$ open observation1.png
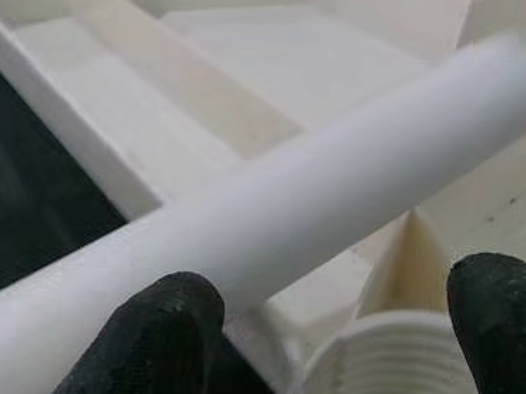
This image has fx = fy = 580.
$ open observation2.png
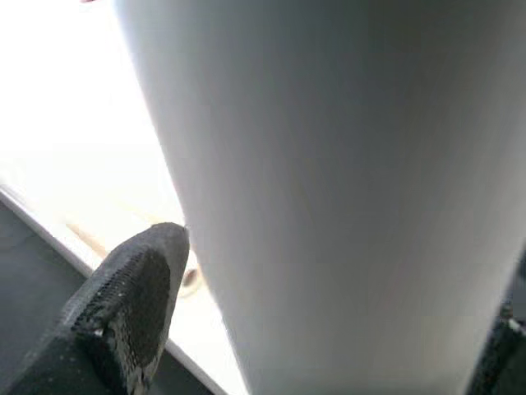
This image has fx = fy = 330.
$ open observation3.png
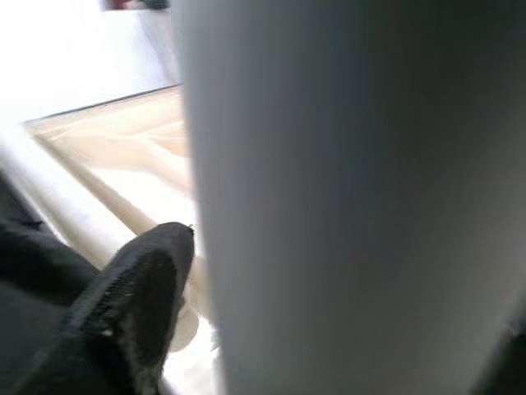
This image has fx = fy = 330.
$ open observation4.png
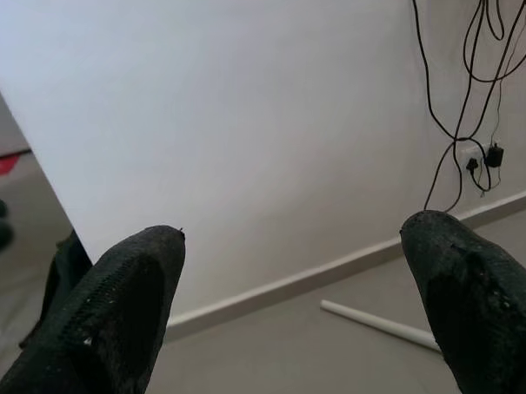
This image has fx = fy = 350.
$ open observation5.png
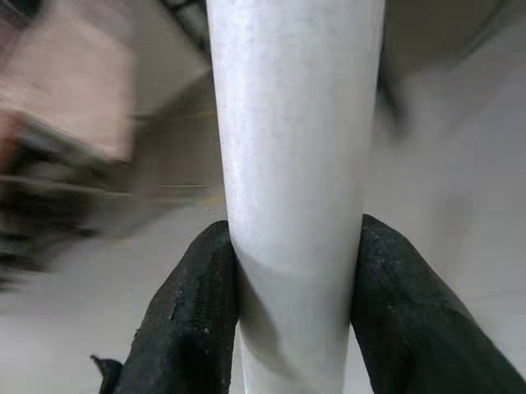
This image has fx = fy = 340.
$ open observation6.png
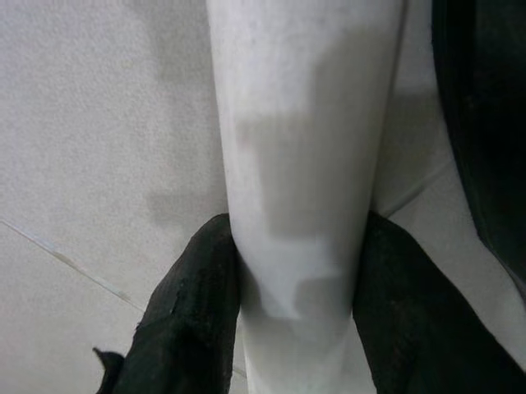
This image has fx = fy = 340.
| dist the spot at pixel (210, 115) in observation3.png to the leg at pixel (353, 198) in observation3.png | 3.4 centimetres. |
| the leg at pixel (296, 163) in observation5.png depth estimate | 6.3 centimetres. |
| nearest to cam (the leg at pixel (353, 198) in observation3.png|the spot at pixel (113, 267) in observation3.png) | The leg at pixel (353, 198) in observation3.png. |
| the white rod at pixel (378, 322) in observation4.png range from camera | 93.6 centimetres. |
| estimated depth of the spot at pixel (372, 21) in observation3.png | 3.5 centimetres. |
